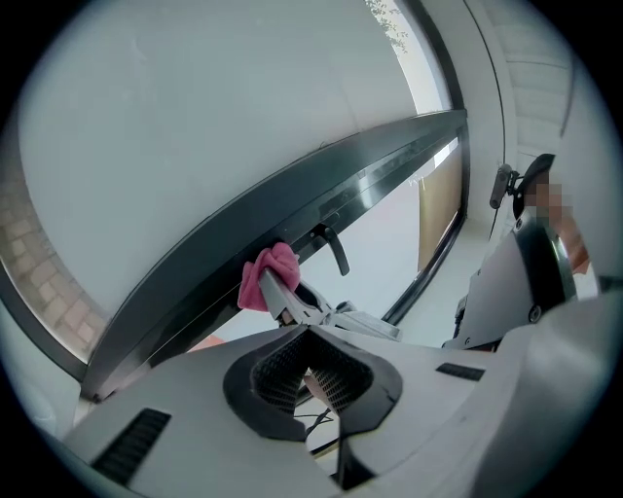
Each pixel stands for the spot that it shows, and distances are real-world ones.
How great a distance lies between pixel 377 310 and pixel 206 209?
2.637 ft

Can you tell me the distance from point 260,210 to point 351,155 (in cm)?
22.8

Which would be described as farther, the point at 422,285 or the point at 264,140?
the point at 422,285

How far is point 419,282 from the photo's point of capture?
2.537ft

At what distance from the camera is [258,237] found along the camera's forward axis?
0.810 ft

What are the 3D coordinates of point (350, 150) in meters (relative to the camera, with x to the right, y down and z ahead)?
(0.089, -0.205, 0.287)

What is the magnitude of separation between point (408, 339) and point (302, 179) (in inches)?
39.02

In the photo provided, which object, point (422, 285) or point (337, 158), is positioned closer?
point (337, 158)

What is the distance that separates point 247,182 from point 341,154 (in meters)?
0.198

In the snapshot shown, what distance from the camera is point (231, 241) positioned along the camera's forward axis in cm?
23.3

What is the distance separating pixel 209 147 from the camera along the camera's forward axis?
20.0 centimetres

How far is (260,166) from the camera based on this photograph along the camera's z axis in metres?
0.245

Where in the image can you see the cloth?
[284, 261]

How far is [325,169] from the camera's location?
0.272m

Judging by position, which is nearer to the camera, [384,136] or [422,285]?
[384,136]

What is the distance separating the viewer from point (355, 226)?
0.423 meters

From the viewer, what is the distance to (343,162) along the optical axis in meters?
0.283

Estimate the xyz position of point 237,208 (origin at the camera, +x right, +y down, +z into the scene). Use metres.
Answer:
(-0.124, -0.058, 0.230)
